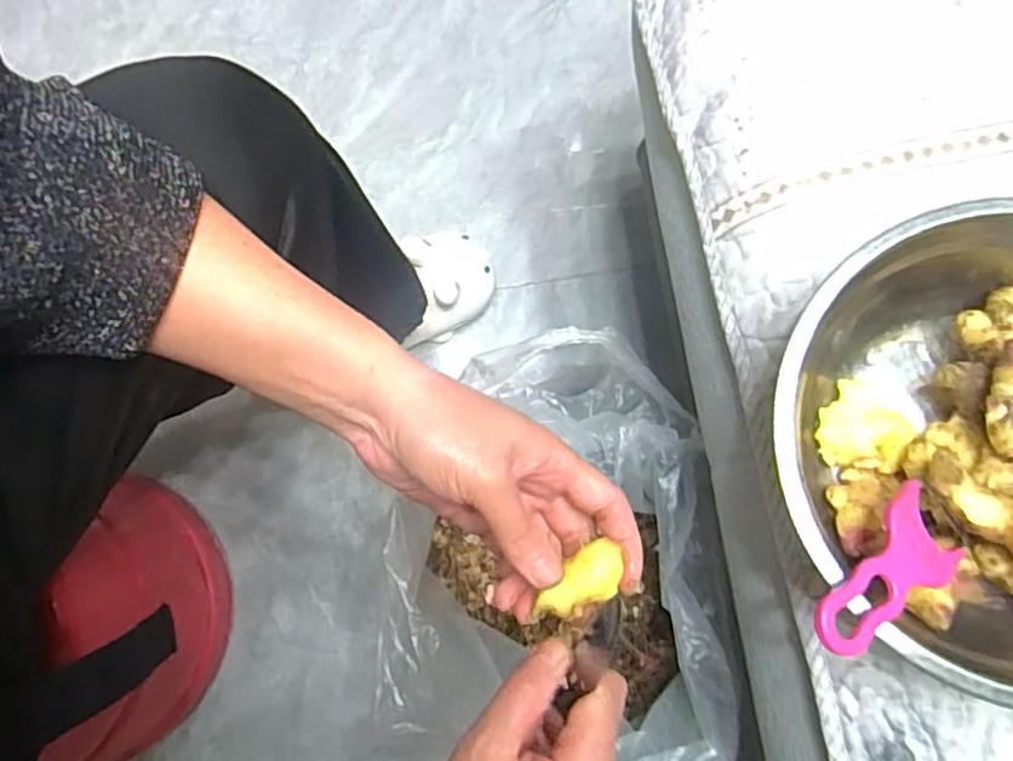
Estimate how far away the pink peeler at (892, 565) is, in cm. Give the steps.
Opposite edges: (920, 487), (817, 634)
True span ≈ 7.7 cm
Apparent span = sqrt((920 - 817)^2 + (634 - 487)^2) = 179 px
Focal length ≈ 710 px
Depth = focal length * true span / apparent span = 710 * 7.7 / 179 = 30.5 cm
